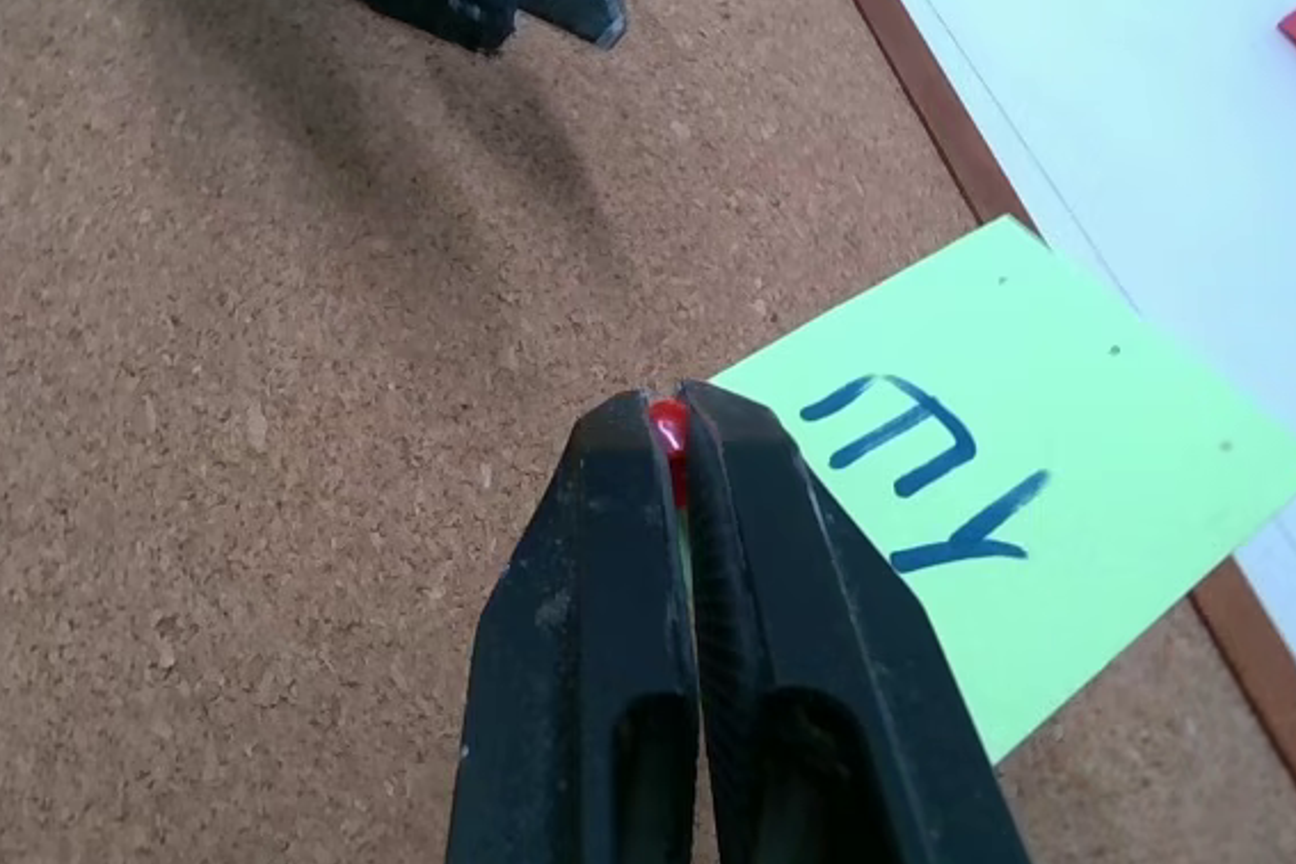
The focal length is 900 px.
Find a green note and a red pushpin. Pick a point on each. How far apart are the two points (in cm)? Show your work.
Green note: at (1038, 458), depth ≈ 11.5 cm
Red pushpin: at (668, 412), depth ≈ 9.8 cm
Gap across the image ≈ 5.0 cm
Depth gap = 11.5 - 9.8 = 1.7 cm
Straight-line distance = sqrt(gap across the image^2 + depth gap^2) = sqrt(5.0^2 + 1.7^2) = 5.3 cm
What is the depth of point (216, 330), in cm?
16.2
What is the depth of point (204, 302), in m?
0.164
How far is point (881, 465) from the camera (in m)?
0.115
